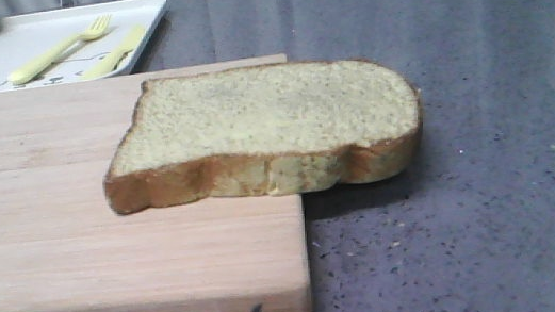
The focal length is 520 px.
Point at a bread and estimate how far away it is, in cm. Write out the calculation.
Position in the image: (265, 125)
Opposite edges: (118, 148), (420, 112)
Size in the image = sqrt((420 - 118)^2 + (148 - 112)^2) = 304 px
True size: about 13.9 cm
Distance from the camera = focal length * true size / size in the image = 520 * 13.9 / 304 = 23.8 cm
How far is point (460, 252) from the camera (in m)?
0.201
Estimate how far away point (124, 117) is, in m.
0.318
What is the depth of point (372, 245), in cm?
21.3
